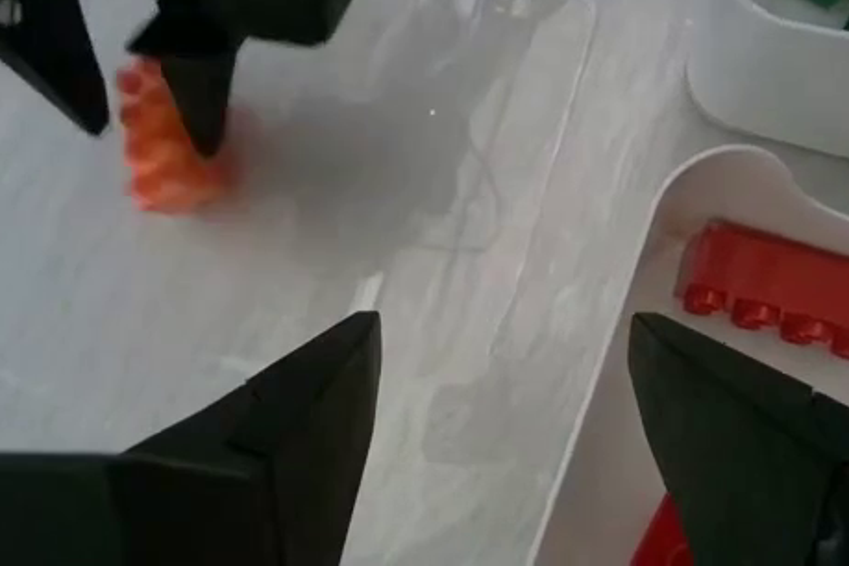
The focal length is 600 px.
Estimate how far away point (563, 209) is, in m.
0.24
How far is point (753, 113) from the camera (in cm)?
21.1
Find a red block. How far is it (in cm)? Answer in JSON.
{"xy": [836, 300], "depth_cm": 18.1}
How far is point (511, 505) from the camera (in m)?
0.22
